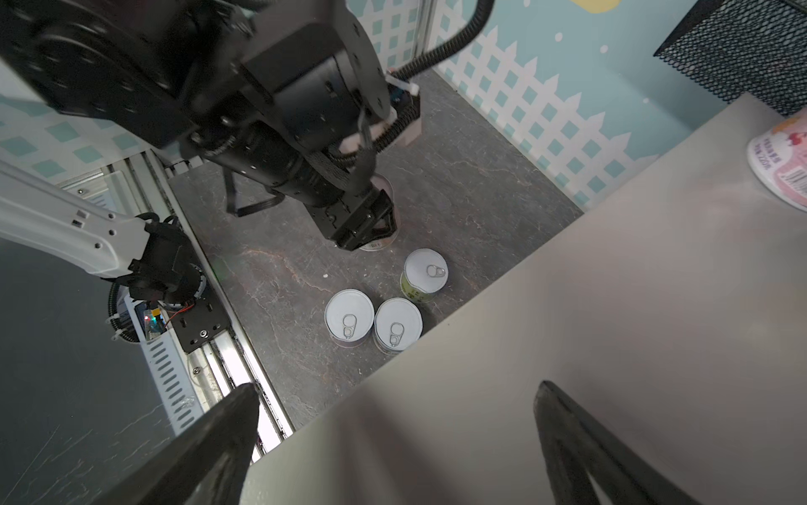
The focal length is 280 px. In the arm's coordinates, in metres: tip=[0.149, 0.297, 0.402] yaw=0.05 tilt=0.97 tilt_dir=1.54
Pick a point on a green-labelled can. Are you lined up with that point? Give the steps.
Green-labelled can: at (424, 277)
Spot straight below the gripper: (382, 404)
Offset right in the image ≈ 0.090 m
Offset up in the image ≈ 0.176 m
Image right, in the arm's axes = (cos(yaw), sin(yaw)) = (cos(0.05), sin(0.05)) = (0.999, 0.050)
Image up, in the arm's axes = (-sin(yaw), cos(yaw)) = (-0.050, 0.999)
Move = offset right × image right + offset up × image up = 0.090 × (0.999, 0.050) + 0.176 × (-0.050, 0.999) = (0.081, 0.180) m
Target = tip + move = (0.149, 0.297) + (0.081, 0.180) = (0.230, 0.477) m
Length of the move = √(0.081² + 0.180²) = 0.197 m
Lined up (within 0.02 m)? 0.197 ≥ 0.02, so no
